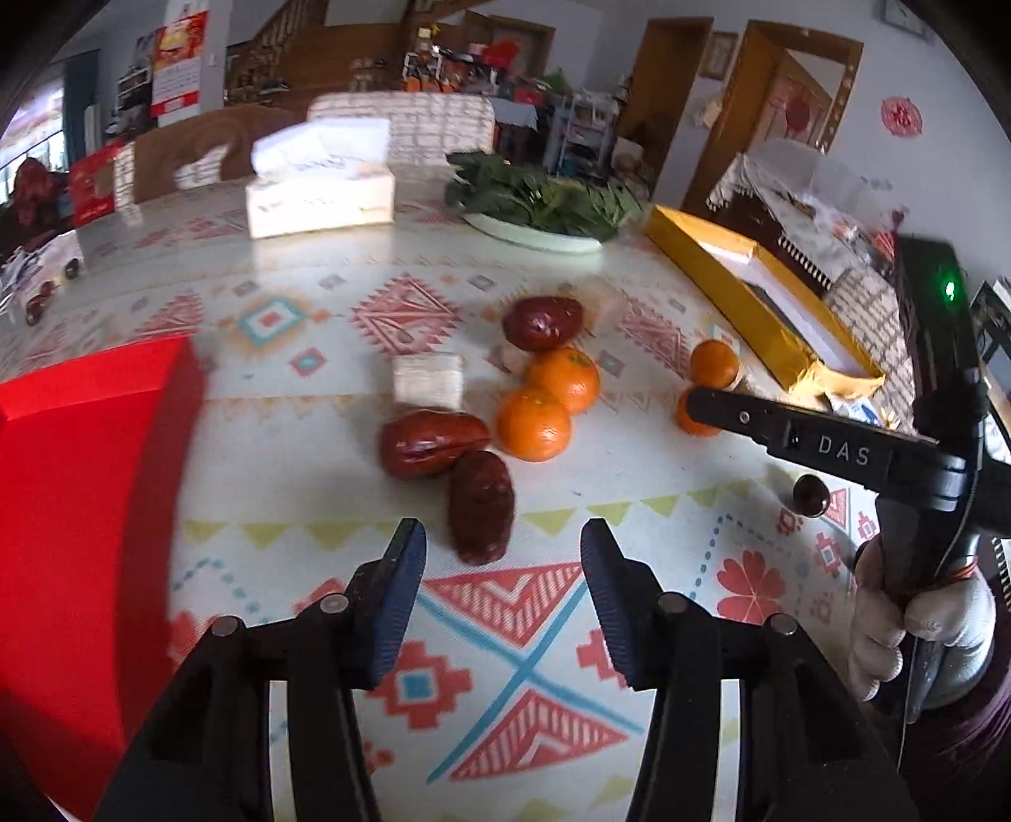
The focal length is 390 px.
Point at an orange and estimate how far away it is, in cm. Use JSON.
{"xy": [535, 423], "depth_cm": 16.5}
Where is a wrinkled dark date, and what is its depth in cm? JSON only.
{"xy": [482, 497], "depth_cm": 13.9}
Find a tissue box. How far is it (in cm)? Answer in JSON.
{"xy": [307, 201], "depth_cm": 27.1}
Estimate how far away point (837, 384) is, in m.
0.267
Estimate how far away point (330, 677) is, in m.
0.053
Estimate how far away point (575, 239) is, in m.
0.328
